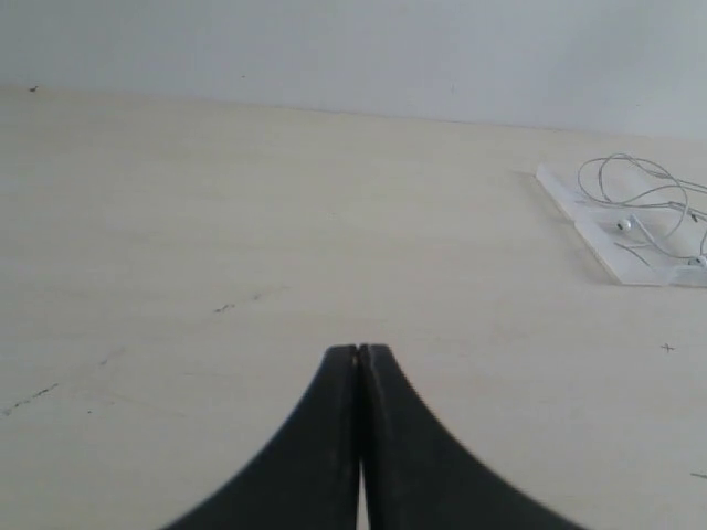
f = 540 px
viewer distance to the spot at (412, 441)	7.8 cm
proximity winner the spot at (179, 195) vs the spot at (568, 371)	the spot at (568, 371)
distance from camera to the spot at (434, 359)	35.9 cm
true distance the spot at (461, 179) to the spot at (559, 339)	22.5 cm
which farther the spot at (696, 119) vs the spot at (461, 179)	the spot at (696, 119)
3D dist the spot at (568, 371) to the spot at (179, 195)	33.8 cm
